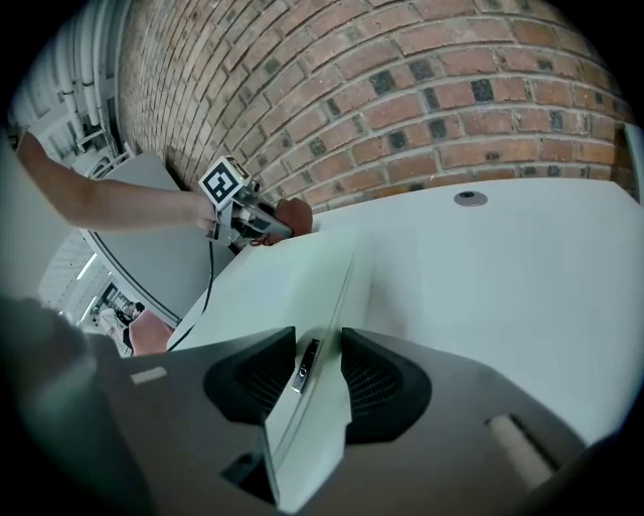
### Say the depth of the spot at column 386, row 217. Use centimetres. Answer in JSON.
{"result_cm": 27.5}

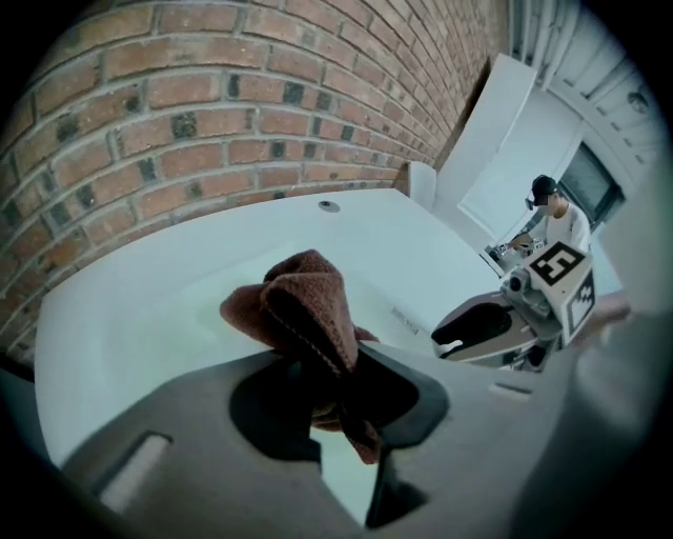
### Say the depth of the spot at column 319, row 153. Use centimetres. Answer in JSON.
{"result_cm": 35.6}

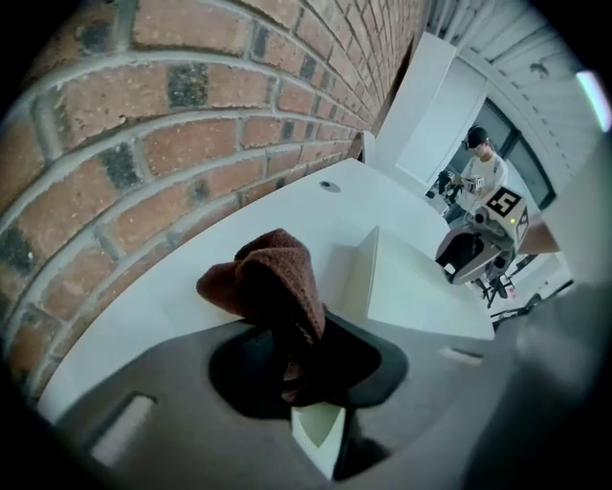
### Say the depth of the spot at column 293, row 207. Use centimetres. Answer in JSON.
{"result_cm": 26.8}

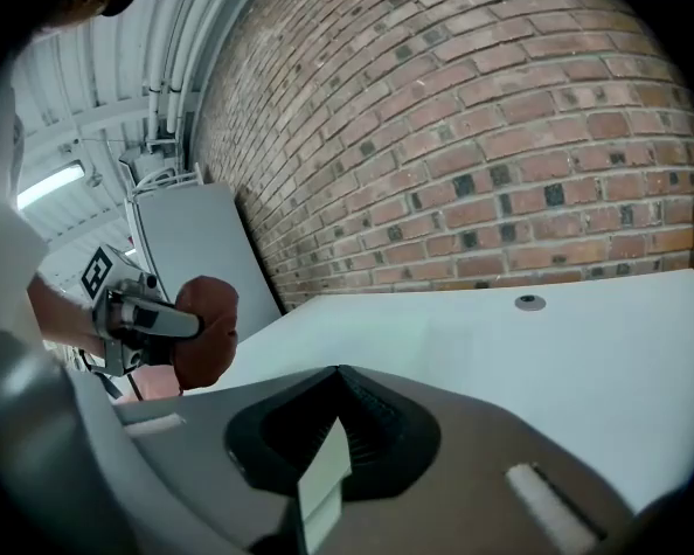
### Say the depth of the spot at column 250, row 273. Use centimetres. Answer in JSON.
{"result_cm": 89.3}

